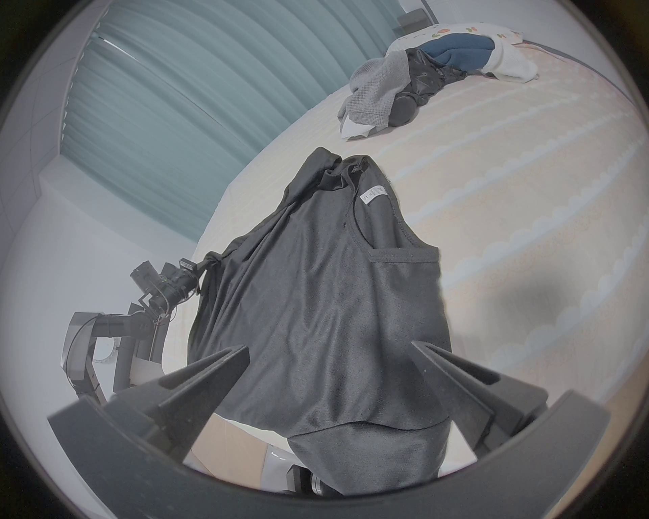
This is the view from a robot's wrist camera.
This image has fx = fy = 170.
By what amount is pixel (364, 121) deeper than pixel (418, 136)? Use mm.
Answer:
47
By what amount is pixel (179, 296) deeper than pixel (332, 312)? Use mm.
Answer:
181
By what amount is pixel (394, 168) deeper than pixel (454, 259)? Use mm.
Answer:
92
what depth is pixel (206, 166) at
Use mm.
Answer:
1391
